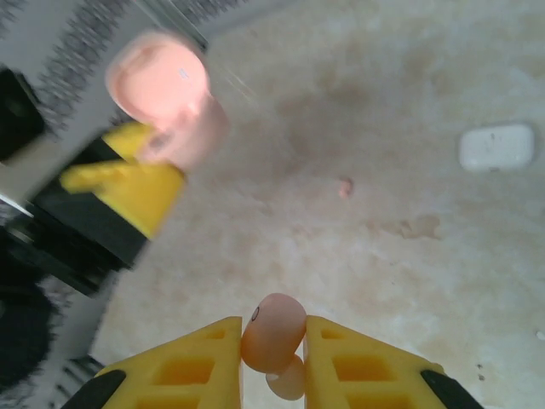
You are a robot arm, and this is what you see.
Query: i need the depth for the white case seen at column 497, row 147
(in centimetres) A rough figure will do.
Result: ~30 cm
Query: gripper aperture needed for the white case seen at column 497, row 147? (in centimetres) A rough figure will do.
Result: ~4 cm
